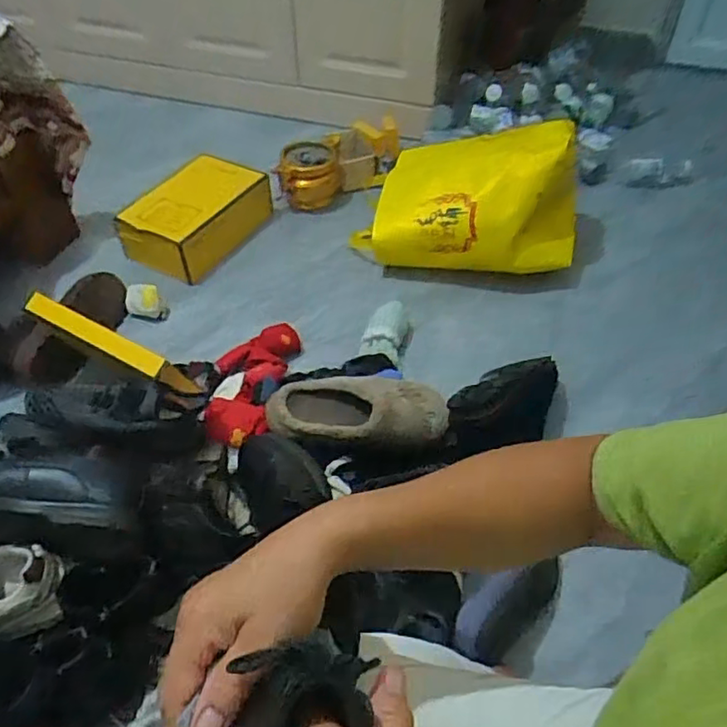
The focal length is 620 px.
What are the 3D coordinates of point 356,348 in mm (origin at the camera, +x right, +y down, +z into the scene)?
(-13, -28, 1152)

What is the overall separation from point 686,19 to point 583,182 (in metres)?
0.771

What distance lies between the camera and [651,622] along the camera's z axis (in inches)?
31.41

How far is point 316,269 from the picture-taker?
1.311 m

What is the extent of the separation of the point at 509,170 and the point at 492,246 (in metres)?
0.136

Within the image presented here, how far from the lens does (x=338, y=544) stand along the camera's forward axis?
351 millimetres

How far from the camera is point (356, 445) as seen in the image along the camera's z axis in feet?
2.868

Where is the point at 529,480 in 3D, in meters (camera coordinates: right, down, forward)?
(0.106, 0.074, 0.398)

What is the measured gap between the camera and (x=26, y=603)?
0.708m

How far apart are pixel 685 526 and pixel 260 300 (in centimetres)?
96.7

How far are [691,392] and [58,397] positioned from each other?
0.974 meters

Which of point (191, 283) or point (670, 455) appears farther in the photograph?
point (191, 283)

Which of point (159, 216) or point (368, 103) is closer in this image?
point (159, 216)

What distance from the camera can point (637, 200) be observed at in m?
1.414

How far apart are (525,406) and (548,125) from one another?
22.61 inches

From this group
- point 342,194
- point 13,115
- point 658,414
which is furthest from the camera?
point 342,194

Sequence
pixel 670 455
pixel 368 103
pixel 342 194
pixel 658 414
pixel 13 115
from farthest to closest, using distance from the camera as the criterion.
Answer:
pixel 368 103, pixel 342 194, pixel 13 115, pixel 658 414, pixel 670 455

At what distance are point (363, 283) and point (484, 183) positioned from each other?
0.304 meters

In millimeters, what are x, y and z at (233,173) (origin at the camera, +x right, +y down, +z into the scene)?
(-269, -394, 1292)

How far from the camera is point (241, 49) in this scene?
1580 mm

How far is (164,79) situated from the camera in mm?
1757

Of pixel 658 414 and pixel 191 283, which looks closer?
pixel 658 414

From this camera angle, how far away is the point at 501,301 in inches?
47.09
